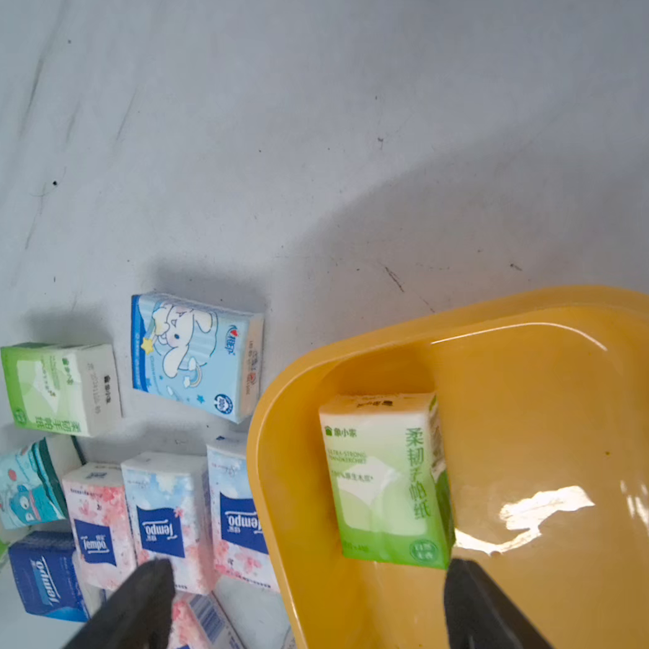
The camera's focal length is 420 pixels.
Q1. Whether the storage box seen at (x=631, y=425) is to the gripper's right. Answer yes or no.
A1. Yes.

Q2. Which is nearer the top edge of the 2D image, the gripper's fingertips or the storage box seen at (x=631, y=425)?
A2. The storage box seen at (x=631, y=425).

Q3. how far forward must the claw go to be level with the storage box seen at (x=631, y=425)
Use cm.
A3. Approximately 7.9 centimetres.

